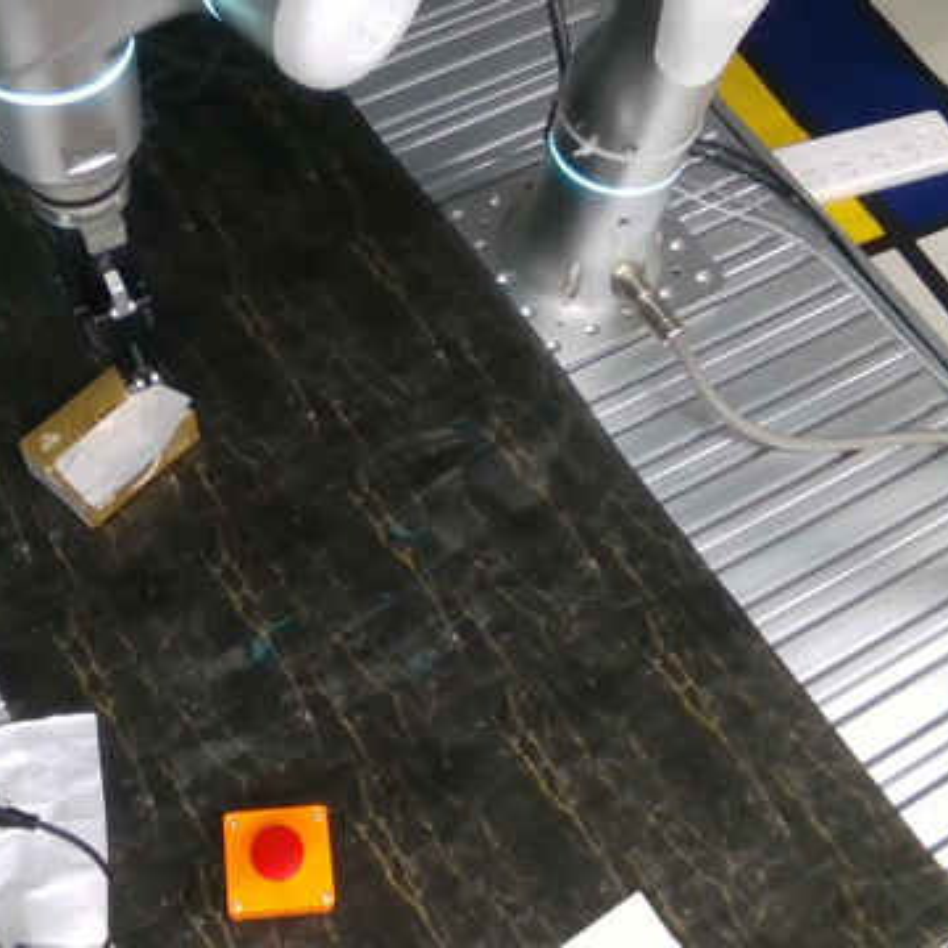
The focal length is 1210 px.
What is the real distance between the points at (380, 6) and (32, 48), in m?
0.185
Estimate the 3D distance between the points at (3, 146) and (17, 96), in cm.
4.2
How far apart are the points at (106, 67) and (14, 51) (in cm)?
5.6
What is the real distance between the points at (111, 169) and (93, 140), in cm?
3.1
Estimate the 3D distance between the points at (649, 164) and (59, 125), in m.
0.565
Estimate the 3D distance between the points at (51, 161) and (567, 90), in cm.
52.1
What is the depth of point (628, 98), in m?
0.989
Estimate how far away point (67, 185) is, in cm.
74.2
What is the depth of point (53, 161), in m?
0.724
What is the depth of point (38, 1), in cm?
62.0
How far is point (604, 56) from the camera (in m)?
0.983
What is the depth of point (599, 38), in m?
0.987
